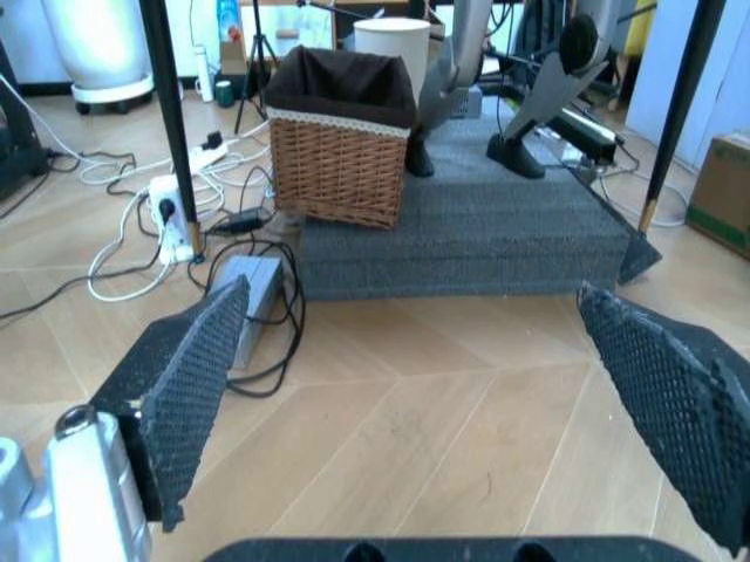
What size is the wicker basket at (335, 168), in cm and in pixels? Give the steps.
Actual size ≈ 28.8 cm
Edge pixels: (273, 160), (402, 178)
Size in the image = sqrt((402 - 273)^2 + (178 - 160)^2) = 130 px
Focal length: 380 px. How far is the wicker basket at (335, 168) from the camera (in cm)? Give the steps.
Distance from the camera = focal length * actual size / size in the image = 380 * 28.8 / 130 = 84.2 cm
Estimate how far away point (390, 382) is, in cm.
73.8
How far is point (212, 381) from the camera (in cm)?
9.8
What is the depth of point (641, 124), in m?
1.684
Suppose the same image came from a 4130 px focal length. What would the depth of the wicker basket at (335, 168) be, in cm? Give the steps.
Distance from the camera = focal length * actual size / size in the image = 4130 * 28.8 / 130 = 915.0 cm
